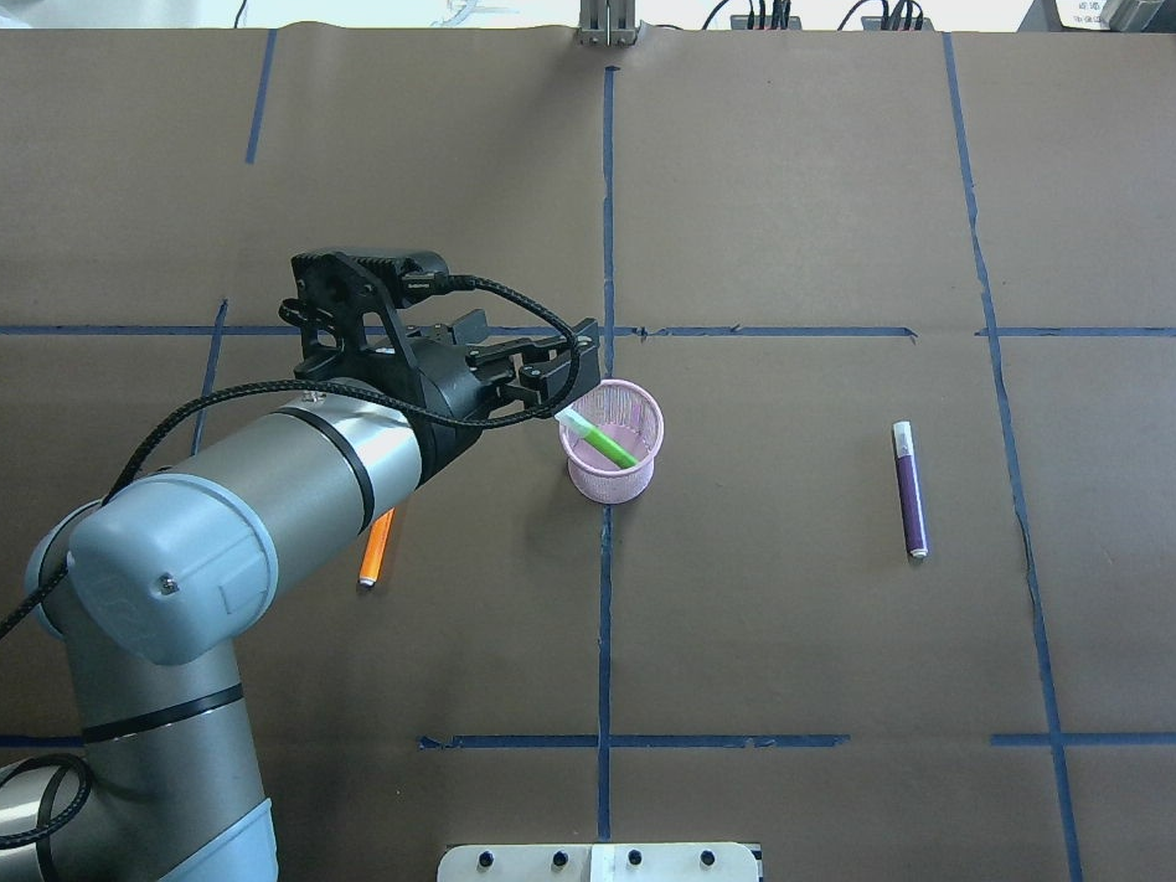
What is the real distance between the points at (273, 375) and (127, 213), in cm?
26.4
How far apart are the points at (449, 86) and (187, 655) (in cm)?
81.7
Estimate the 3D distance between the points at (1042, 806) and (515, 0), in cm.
114.0
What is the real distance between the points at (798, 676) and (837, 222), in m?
0.485
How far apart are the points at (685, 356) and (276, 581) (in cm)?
57.2
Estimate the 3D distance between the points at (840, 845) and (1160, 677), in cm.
33.2
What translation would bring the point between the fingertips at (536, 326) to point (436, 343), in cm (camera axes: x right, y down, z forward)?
-4.5, 2.3, -11.3
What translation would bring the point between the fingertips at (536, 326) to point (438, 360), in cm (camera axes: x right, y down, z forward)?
-4.1, 3.4, -12.4
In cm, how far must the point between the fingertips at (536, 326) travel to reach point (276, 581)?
28.2
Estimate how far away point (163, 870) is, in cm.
40.8
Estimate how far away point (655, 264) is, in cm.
92.9
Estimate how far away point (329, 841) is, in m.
0.727
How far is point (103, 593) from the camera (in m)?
0.358
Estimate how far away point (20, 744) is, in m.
0.748
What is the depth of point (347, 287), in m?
0.439
